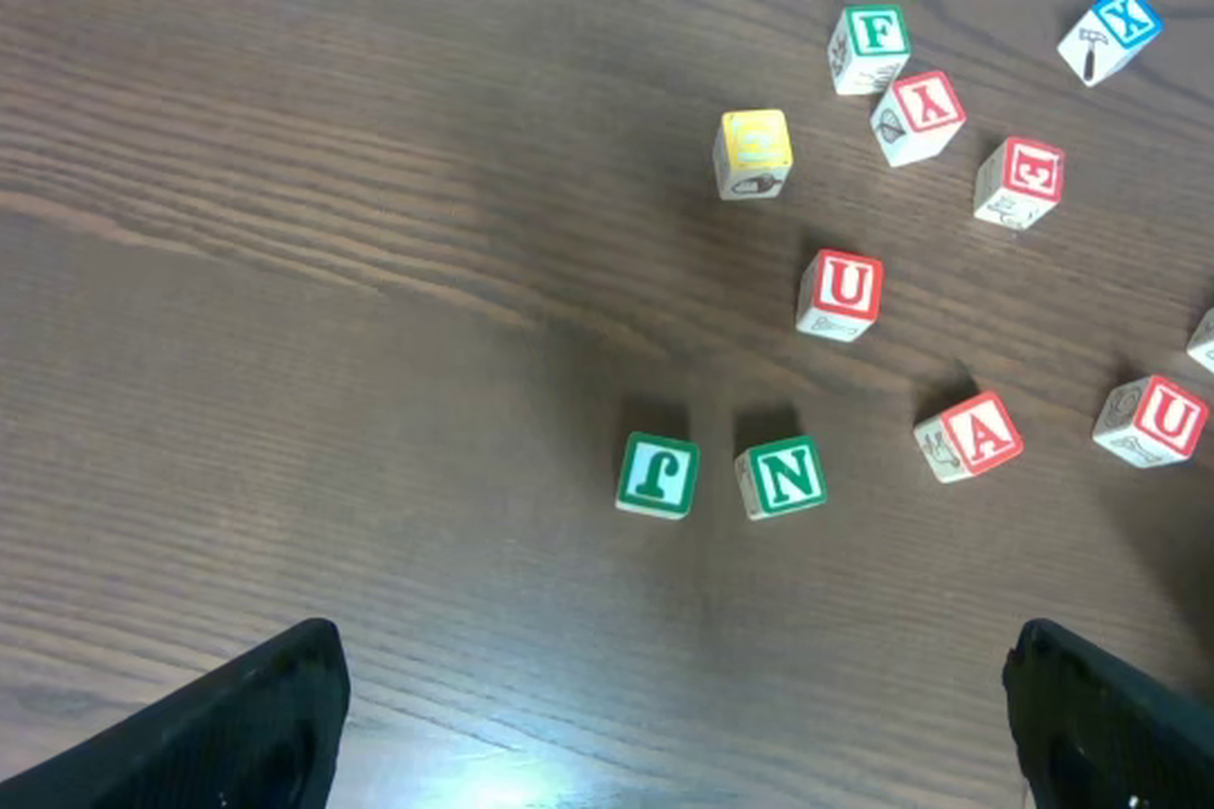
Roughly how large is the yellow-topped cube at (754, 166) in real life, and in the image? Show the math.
Physical size ≈ 4.0 cm
Endpoints: (754, 111), (754, 198)
Size in the image = 198 - 111 = 87 px
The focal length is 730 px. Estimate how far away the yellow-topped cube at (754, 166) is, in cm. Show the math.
Distance = focal length × physical size / size in the image = 730 × 4.0 / 87 = 33.6 cm
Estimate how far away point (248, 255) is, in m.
0.34
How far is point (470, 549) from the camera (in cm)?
31.9
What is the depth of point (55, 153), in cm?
34.1
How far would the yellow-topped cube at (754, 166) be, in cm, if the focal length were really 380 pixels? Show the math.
Distance = focal length × physical size / size in the image = 380 × 4.0 / 87 = 17.5 cm
